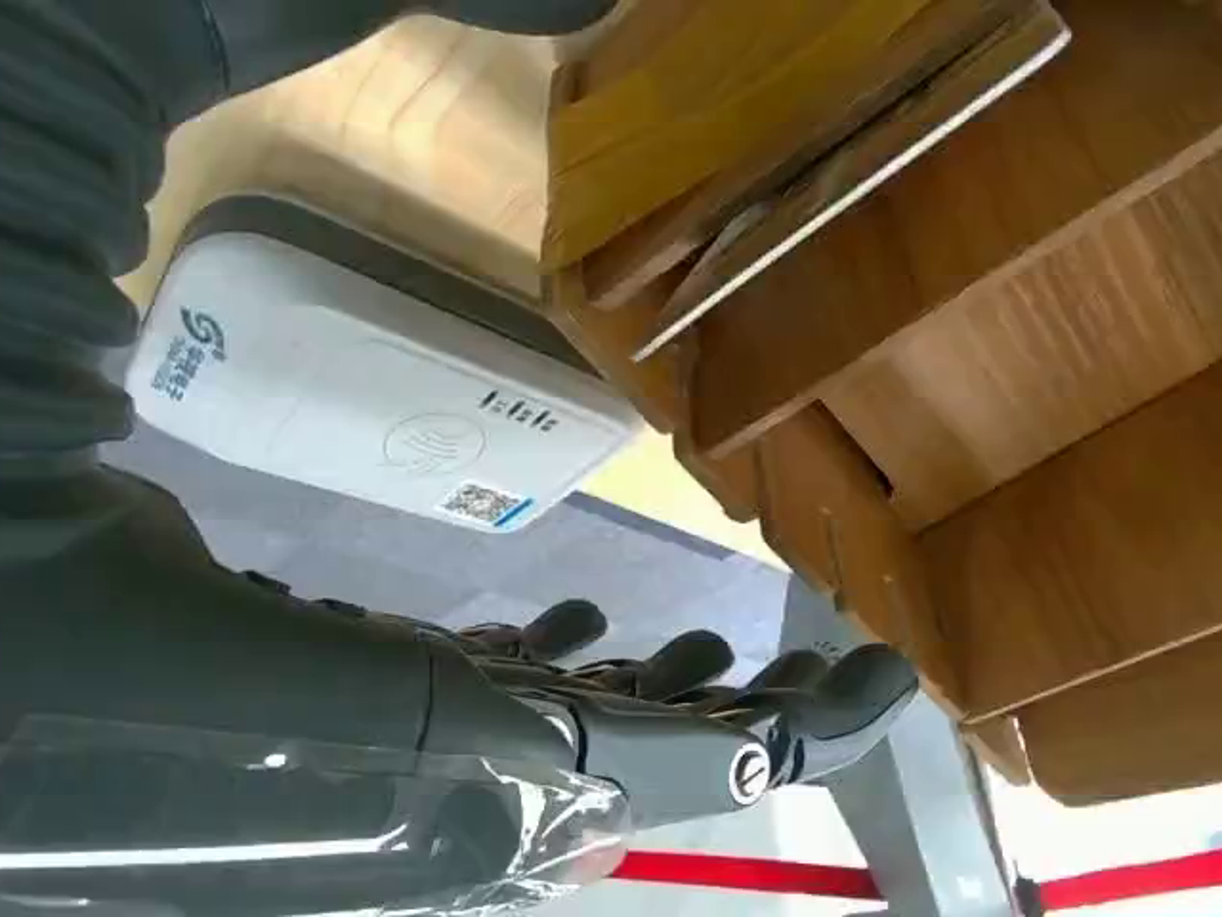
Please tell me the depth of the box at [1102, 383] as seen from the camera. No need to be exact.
7 in
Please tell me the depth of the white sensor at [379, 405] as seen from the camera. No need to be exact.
9 in
